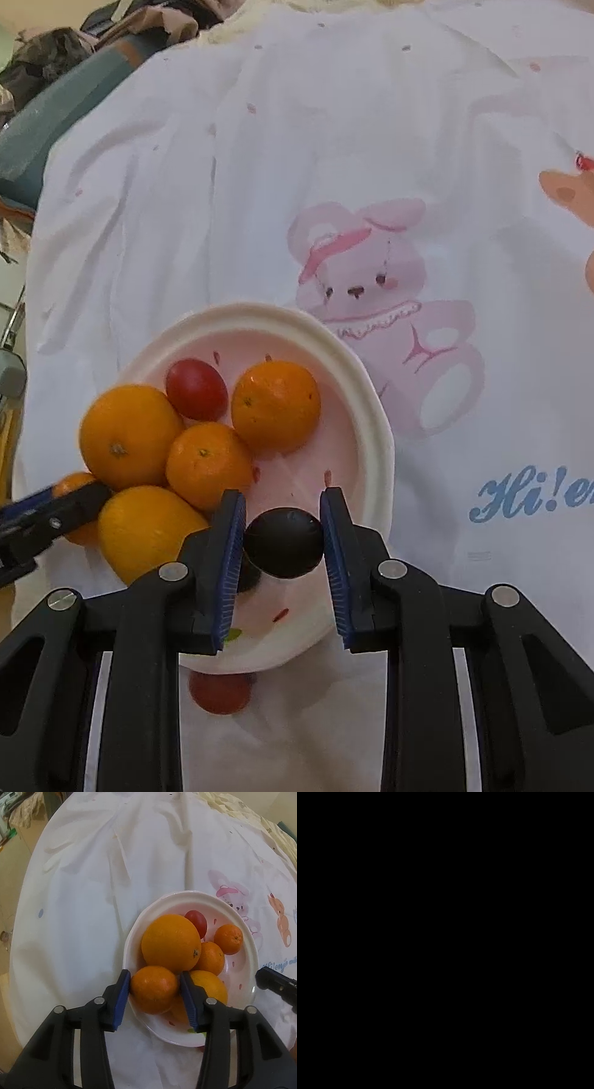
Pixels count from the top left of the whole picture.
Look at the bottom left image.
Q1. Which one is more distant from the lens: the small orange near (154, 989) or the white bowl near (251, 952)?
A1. The white bowl

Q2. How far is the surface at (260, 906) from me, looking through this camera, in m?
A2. 0.217m

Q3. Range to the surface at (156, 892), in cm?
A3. 17.9cm

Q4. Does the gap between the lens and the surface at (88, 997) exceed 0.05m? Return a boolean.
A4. True

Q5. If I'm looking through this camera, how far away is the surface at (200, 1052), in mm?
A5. 137mm

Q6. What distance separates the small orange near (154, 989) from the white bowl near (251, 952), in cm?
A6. 17.3cm

